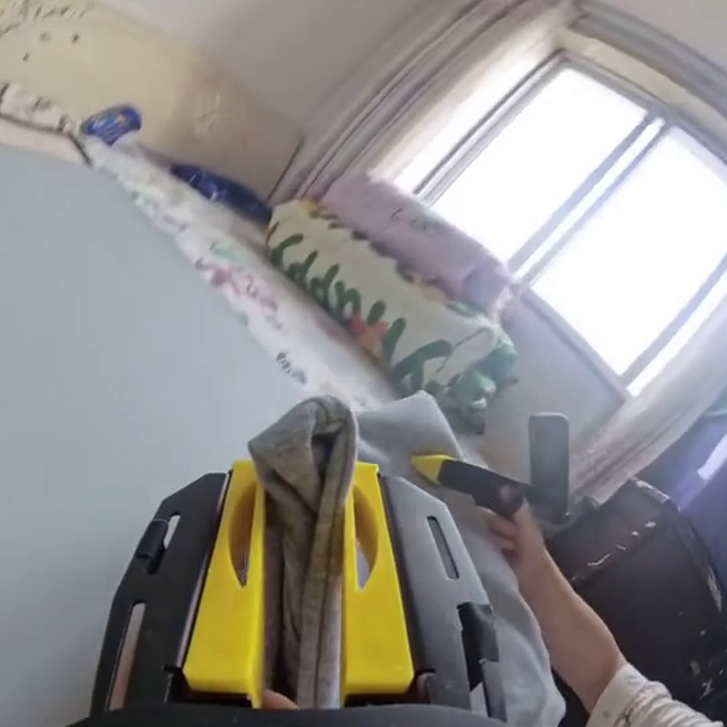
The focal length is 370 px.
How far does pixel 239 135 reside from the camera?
247.8 cm

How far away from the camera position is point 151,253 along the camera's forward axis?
2.528 feet

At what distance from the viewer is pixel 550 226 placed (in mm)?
2251

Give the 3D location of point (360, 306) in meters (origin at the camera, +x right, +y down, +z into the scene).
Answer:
(-0.010, -0.229, 1.492)

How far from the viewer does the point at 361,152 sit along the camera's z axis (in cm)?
241.0

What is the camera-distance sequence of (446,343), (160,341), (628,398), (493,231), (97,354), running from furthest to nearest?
(493,231), (628,398), (446,343), (160,341), (97,354)

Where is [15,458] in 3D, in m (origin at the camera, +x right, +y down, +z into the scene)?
(-0.281, 0.059, 0.208)

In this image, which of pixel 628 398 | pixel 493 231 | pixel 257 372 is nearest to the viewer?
pixel 257 372

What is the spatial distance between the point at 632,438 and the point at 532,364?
638 mm

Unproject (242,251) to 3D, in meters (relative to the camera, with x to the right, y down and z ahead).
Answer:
(-0.471, -0.469, 1.450)

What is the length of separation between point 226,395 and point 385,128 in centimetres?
248.2

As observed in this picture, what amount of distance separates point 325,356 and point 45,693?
0.982 meters

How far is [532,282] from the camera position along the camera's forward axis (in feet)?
7.426

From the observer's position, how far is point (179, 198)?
5.054 feet

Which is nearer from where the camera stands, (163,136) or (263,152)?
(163,136)

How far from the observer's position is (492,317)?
153.3 cm

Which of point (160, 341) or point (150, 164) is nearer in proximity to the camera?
point (160, 341)

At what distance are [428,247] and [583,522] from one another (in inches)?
54.39

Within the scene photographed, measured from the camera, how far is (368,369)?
1.289 m

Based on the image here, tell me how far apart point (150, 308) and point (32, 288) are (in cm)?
20.2

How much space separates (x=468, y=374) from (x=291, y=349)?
2.631 feet

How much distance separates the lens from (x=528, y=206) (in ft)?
7.731

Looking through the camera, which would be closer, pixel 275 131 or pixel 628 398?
pixel 628 398
